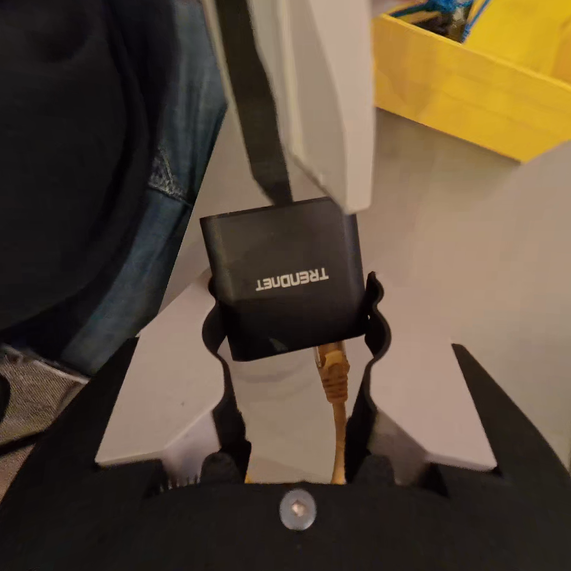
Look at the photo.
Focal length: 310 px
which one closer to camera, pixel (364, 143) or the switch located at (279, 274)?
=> Pixel (364, 143)
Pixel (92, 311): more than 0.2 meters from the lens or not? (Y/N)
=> Y
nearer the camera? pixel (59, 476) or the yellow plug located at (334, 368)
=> Pixel (59, 476)
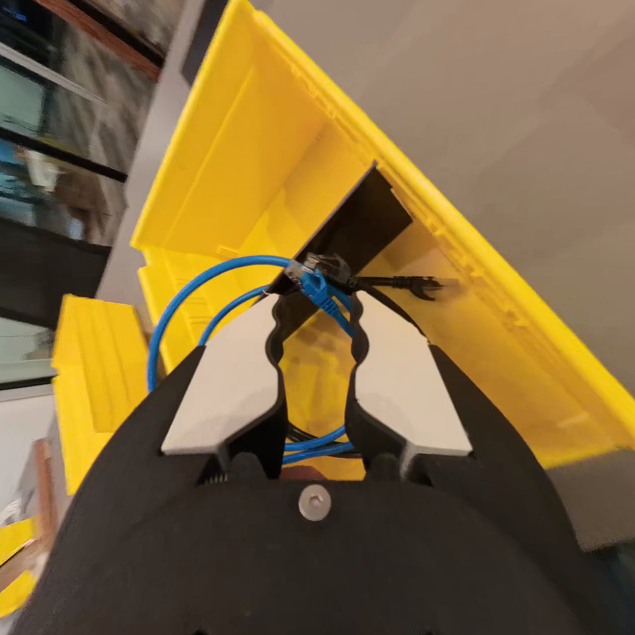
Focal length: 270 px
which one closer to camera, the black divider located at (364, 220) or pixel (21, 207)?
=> The black divider located at (364, 220)
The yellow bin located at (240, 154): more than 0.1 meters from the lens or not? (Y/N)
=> Y
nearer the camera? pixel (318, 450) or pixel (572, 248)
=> Pixel (572, 248)
